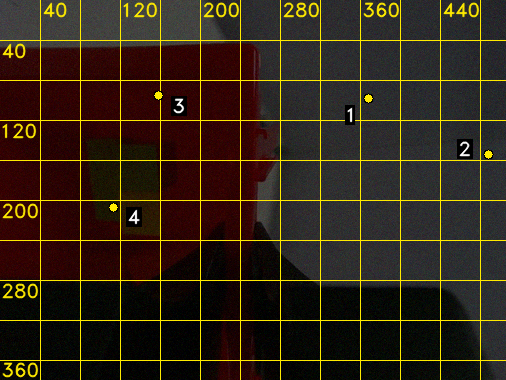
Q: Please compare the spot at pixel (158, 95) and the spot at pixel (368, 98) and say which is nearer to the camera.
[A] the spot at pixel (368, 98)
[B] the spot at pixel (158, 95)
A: B
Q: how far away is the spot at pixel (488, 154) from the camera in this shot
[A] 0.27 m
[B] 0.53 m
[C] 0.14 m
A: B
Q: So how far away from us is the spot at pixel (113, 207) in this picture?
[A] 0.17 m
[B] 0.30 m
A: A
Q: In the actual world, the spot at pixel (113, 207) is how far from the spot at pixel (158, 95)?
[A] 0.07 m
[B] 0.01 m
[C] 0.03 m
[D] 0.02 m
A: A
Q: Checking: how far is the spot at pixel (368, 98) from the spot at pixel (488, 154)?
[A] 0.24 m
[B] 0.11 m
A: A
